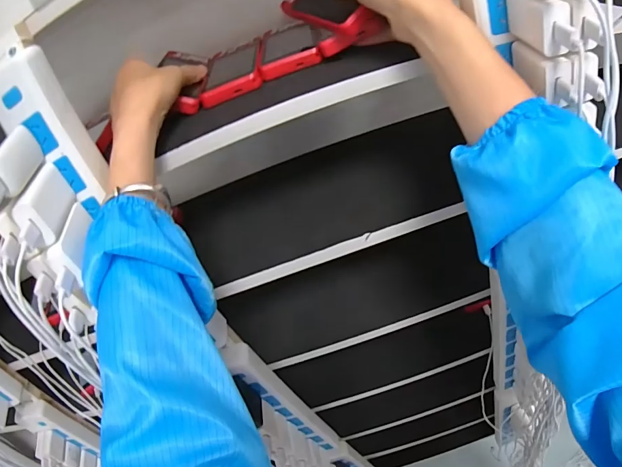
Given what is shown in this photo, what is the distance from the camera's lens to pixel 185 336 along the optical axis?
0.868 feet

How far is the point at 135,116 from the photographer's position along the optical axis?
299 mm

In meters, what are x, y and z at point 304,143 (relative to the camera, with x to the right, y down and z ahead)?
(-0.010, -0.125, 0.576)

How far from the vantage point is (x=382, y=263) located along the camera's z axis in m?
0.58

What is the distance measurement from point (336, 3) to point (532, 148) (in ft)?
0.84

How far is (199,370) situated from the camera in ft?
0.87

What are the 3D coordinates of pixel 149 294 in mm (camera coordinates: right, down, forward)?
(-106, 38, 256)

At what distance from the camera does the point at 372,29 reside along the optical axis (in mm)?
330

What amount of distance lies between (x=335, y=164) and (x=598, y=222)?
0.37 metres

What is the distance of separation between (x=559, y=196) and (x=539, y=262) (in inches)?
1.76

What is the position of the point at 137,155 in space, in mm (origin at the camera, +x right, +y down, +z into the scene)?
(-131, -57, 289)

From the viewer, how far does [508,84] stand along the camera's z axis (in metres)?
0.23

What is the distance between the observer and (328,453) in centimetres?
67.3

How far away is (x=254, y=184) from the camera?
0.56 m

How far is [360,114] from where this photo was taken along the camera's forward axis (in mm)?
547
